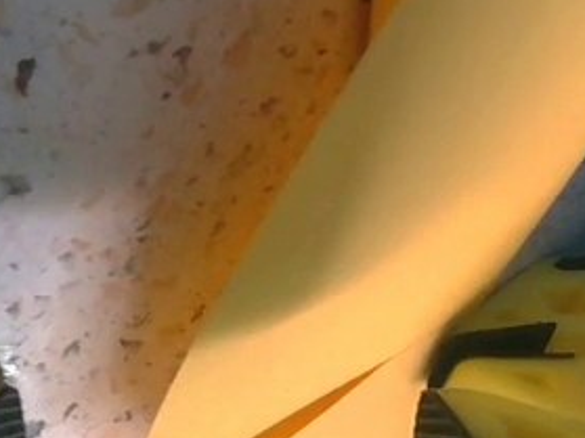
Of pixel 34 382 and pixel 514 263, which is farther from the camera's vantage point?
pixel 514 263

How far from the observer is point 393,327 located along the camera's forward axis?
14.0 cm

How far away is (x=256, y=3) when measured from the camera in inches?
3.36

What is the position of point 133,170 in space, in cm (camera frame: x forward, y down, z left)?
(8.6, -0.5, 1.7)

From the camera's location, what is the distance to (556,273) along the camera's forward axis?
0.187m

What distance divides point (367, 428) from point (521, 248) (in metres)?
0.050

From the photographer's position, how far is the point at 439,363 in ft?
0.555

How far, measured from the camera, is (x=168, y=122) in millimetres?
86

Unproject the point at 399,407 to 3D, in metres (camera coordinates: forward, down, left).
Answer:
(0.169, 0.037, -0.021)

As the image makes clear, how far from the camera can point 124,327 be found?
10.0 centimetres

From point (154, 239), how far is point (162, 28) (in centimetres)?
2.7

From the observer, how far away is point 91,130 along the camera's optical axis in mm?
79

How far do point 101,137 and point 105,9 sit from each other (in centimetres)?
1.4

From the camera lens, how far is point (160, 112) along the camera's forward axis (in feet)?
0.276

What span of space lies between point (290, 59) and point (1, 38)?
0.037m

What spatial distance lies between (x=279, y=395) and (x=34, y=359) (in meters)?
0.044

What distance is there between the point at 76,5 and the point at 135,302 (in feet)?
0.136

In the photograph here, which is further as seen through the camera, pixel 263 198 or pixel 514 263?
pixel 514 263

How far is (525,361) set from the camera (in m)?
0.157

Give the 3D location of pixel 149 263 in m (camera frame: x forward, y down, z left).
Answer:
(0.097, 0.005, 0.017)
